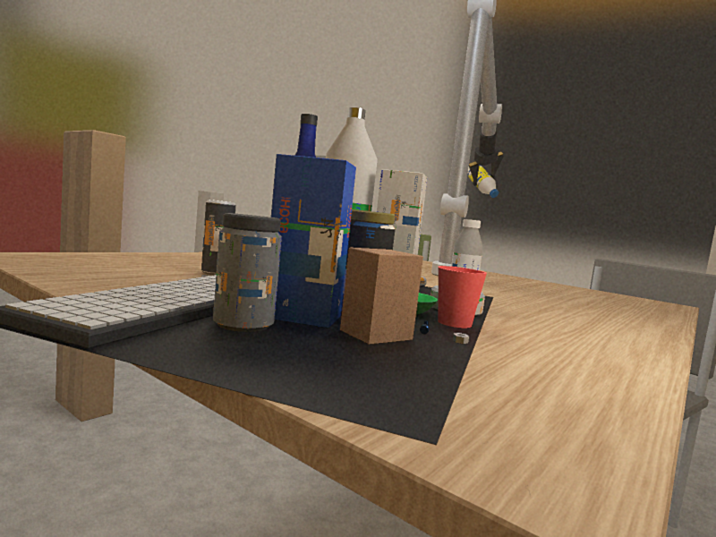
Prompt: what depth is the box at (380, 294) at
Roughly is fine. Tell me briefly.
Response: Estimated at 50 centimetres.

Prompt: Is the spot at (111, 137) less than 250 centimetres from the camera?
Response: yep

Prompt: Order the cup at (458, 294) and the spot at (85, 327) by distance to the camera: which is closest? Tell me briefly.
Response: I'd say the spot at (85, 327).

Prompt: For the jar at (247, 272) and the spot at (688, 506), which is farther from the camera? Tell me briefly.
Response: The spot at (688, 506), I'd say.

